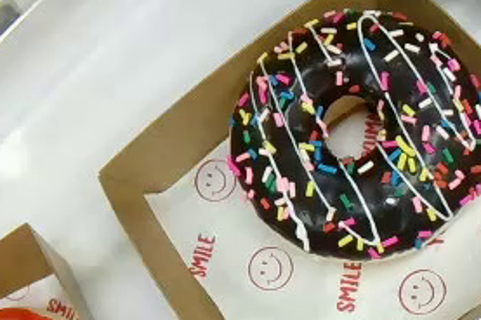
The estimated width of the sprinkled chocolate donut seen at (377, 204) is 0.090m.
In camera coordinates, the sprinkled chocolate donut seen at (377, 204) has a depth of 0.210m.
The brown paper box seen at (18, 260) sits 0.243m from the camera.
